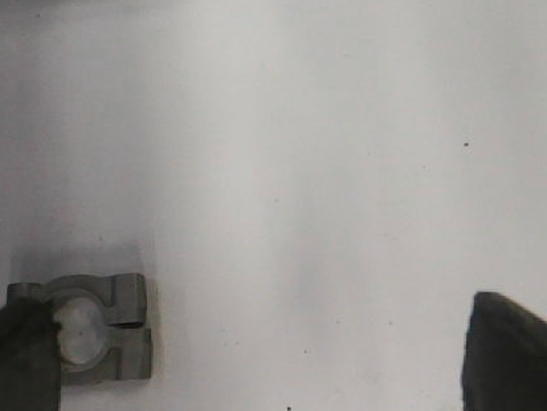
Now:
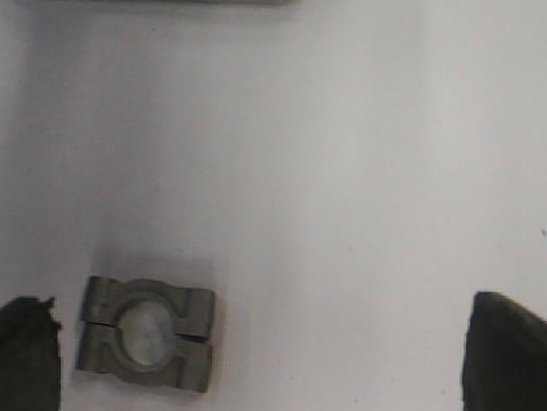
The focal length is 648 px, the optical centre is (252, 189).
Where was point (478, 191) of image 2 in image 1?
[393, 120]
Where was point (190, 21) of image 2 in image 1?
[70, 2]
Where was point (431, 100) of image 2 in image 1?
[330, 37]
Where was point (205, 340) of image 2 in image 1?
[141, 324]
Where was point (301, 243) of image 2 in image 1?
[223, 207]
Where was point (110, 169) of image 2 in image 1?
[13, 169]
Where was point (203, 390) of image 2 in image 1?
[147, 376]
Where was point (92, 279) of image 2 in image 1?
[10, 287]
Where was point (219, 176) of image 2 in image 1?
[128, 156]
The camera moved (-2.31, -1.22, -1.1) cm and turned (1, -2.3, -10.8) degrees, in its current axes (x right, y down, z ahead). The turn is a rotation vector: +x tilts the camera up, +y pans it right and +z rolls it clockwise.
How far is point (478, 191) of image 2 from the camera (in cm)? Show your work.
Same point in image 1: (393, 120)
Lens distortion: small
Without the rotation = (393, 120) rotated by (-1, 2.3, 10.8) degrees = (430, 161)
Shift in x = 430 − 478 = -48 px
Pixels from centre = 430 − 252 = 178 px
Depth = (focal length × move right − pixels from centre × move ahead) / shift = (648 × (-2.31) − 178 × (-1.1)) / (-48) = (-1496.88 − (-195.8)) / (-48) = -1301.08 / (-48) = 27.1 cm
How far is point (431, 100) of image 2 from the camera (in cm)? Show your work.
Same point in image 1: (330, 37)
Lens distortion: small
Without the rotation = (330, 37) rotated by (-1, 2.3, 10.8) degrees = (382, 68)
Shift in x = 382 − 431 = -49 px
Pixels from centre = 382 − 252 = 130 px
Depth = (focal length × move right − pixels from centre × move ahead) / shift = (648 × (-2.31) − 130 × (-1.1)) / (-49) = (-1496.88 − (-143)) / (-49) = -1353.88 / (-49) = 27.6 cm
